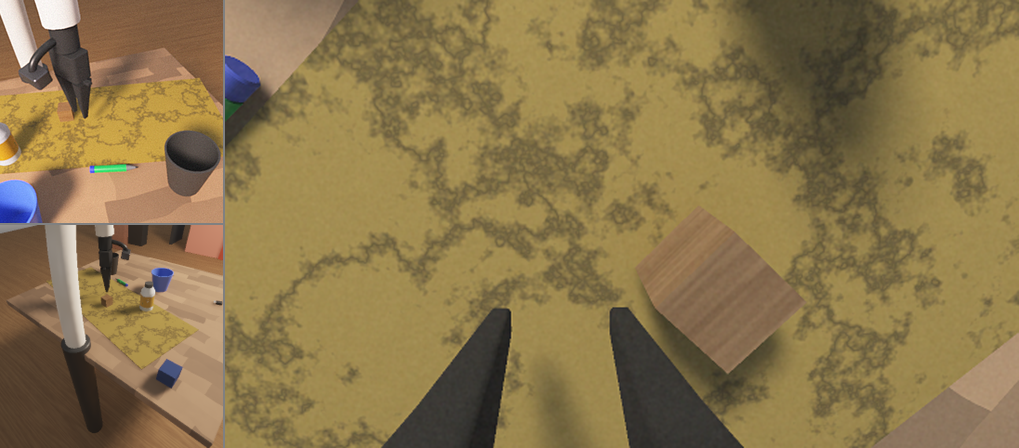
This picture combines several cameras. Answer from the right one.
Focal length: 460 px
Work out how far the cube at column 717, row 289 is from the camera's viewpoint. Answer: 5.8 in.
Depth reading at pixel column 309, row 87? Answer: 5.5 in.
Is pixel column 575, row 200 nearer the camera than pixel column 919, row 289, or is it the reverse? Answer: Pixel column 575, row 200.
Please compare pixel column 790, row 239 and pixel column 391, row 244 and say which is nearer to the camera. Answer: Pixel column 391, row 244.
